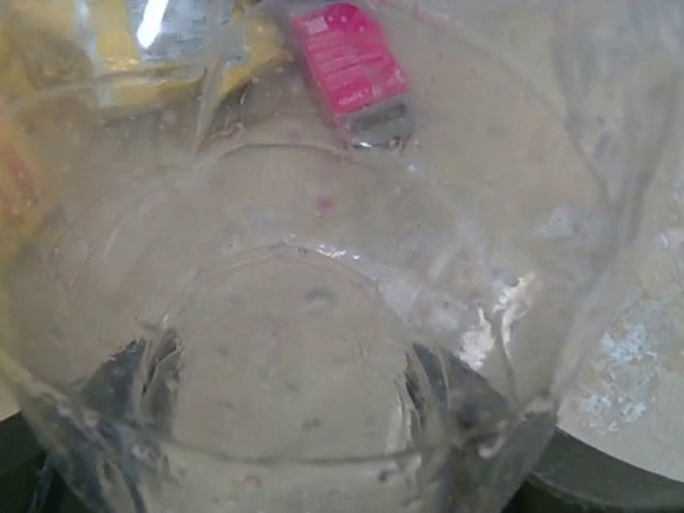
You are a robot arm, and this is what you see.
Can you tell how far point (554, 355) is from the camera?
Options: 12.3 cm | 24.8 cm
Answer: 24.8 cm
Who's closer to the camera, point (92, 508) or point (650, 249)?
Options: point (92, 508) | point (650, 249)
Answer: point (92, 508)
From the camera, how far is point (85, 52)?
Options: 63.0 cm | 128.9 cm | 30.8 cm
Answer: 30.8 cm
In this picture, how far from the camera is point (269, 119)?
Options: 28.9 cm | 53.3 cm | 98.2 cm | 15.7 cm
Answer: 28.9 cm
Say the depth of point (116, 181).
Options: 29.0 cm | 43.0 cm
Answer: 29.0 cm
